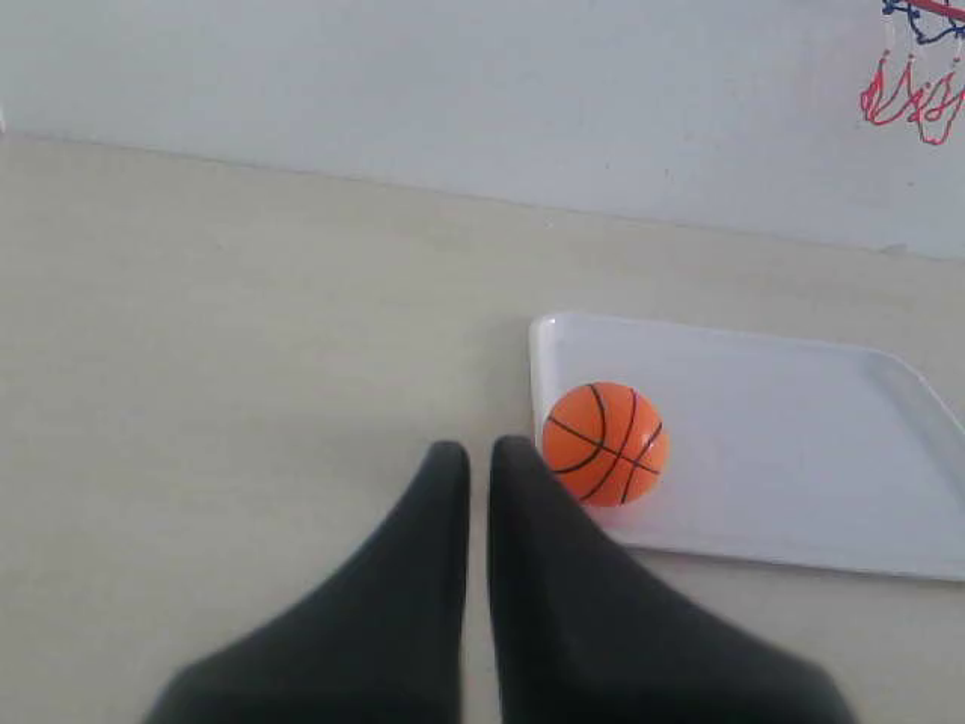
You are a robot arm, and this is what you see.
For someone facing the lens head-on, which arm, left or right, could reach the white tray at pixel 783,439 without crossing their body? left
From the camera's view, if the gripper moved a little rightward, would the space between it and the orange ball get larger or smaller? smaller
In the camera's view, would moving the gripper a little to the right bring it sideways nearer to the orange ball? yes
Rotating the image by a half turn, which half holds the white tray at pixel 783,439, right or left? left
